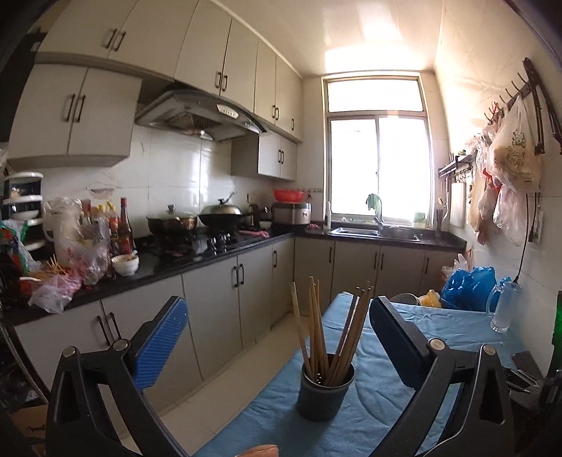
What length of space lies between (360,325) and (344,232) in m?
1.57

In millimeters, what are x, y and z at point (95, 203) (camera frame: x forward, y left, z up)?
(858, 1013, 177)

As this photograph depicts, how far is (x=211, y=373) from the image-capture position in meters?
1.05

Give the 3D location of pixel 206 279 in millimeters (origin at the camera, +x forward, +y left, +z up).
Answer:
(1001, 355, -215)

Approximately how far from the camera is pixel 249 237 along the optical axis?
1.51 metres

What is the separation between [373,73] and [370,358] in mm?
2649

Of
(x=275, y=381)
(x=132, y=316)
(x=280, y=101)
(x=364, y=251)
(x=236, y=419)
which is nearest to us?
(x=236, y=419)

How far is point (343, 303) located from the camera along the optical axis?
684 millimetres

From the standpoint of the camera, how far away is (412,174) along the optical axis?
183.3 cm

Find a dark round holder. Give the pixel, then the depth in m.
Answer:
(325,392), 0.233 m

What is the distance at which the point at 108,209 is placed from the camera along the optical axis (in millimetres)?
824

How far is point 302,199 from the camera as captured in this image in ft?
7.70

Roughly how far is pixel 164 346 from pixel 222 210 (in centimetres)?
132.9

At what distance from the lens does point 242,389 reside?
1004 mm

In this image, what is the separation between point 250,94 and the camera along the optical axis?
1352 millimetres

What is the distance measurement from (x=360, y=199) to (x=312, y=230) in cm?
72.3

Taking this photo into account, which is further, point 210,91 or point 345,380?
point 210,91
